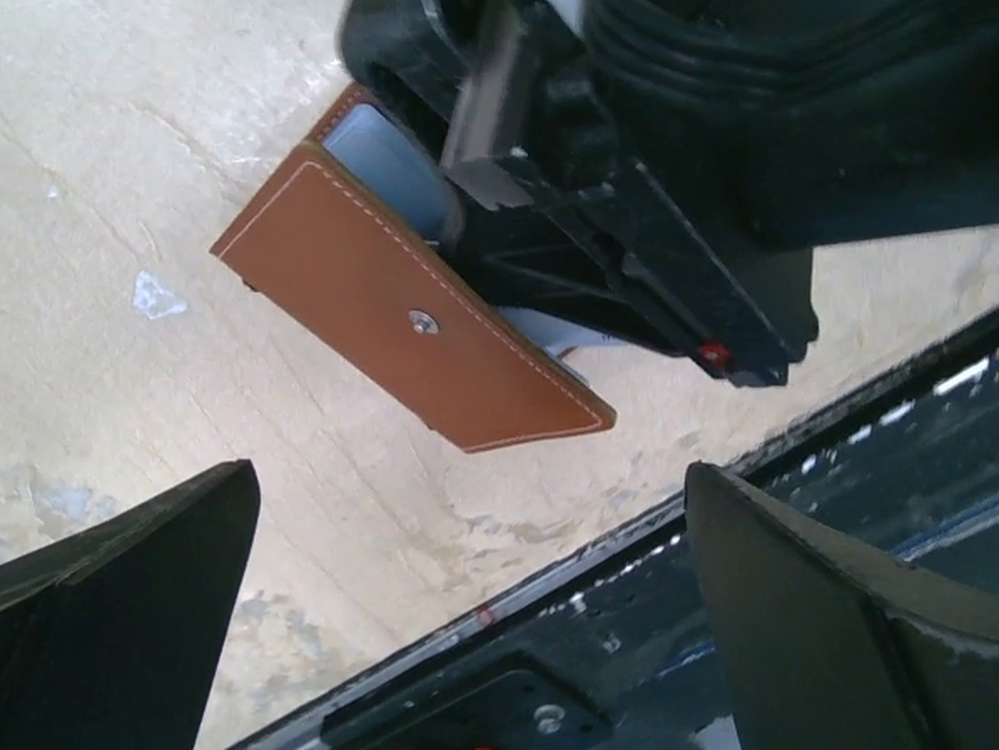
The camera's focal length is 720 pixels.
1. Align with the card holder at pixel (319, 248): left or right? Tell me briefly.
From what I can see, left.
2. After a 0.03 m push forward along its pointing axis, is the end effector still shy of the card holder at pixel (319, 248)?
Yes
